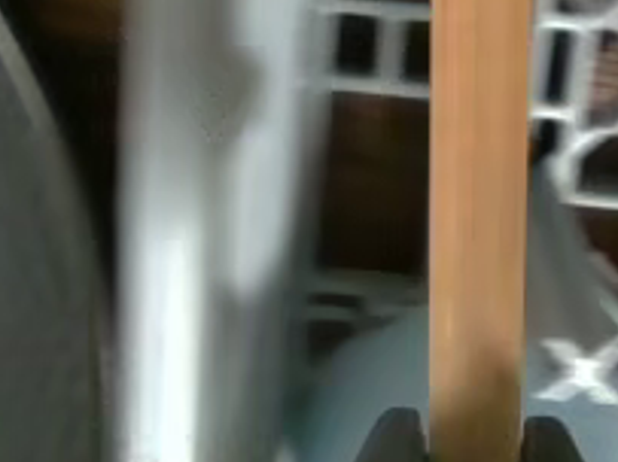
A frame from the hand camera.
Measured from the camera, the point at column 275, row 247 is 6.8in away.
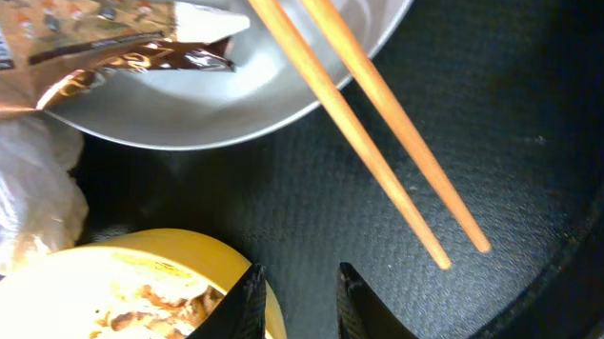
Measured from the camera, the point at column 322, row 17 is 3.9in away.
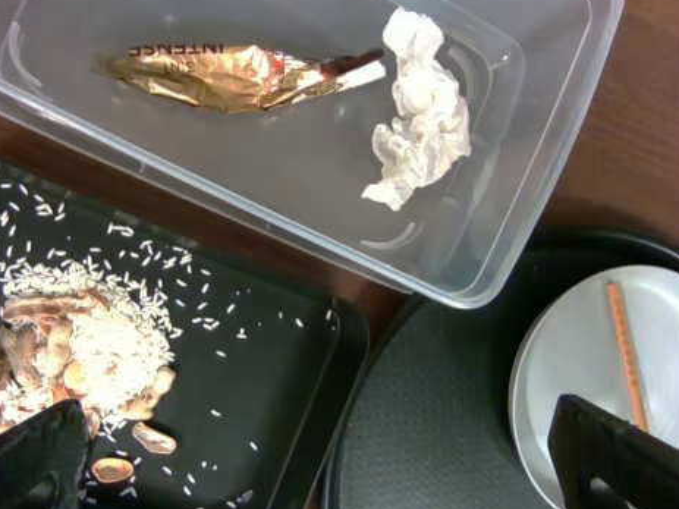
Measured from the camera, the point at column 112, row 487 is 11.4in away.
